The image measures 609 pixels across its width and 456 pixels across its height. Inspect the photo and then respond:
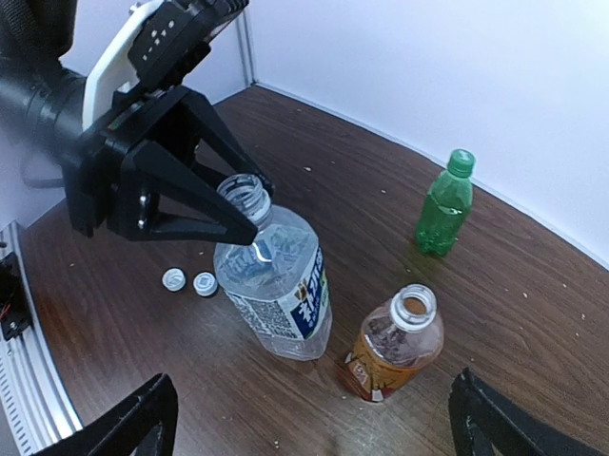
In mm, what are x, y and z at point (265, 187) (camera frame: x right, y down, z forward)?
(-26, -23, 192)

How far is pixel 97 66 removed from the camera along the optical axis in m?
0.11

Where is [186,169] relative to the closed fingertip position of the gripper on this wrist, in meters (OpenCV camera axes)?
(-0.061, -0.082, 0.055)

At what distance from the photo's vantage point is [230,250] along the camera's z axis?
0.660 feet

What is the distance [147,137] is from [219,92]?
0.74 meters

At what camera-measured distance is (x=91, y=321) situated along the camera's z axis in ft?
1.25

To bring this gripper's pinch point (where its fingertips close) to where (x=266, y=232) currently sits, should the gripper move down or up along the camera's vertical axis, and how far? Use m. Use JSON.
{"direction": "up", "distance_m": 0.051}

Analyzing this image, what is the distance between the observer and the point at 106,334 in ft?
1.21

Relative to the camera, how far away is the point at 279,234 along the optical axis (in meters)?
0.19

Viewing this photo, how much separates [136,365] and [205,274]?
0.513 feet

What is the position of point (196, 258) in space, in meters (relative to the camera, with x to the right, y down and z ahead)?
(-0.164, 0.048, 0.450)

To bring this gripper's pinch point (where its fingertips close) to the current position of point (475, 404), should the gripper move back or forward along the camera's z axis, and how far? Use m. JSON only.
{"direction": "back", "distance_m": 0.017}

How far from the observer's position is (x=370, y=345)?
0.747 ft

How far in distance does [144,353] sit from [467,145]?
2.013 ft

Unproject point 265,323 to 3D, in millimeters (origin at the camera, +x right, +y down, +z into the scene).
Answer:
(-33, 73, 234)

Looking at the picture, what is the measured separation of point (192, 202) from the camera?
15.1 cm

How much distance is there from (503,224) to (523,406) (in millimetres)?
293

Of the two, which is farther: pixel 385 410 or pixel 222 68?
pixel 222 68

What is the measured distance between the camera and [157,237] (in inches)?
6.59

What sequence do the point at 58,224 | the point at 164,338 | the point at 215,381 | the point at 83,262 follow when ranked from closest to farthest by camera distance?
the point at 215,381 < the point at 164,338 < the point at 83,262 < the point at 58,224

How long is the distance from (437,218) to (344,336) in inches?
7.22

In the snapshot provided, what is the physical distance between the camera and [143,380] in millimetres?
331

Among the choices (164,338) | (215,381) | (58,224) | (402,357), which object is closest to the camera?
(402,357)

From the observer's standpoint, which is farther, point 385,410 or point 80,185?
point 385,410

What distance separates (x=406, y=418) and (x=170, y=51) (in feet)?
1.24

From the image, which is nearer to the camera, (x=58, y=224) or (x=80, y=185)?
(x=80, y=185)

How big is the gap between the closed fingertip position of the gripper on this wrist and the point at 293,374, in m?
0.28
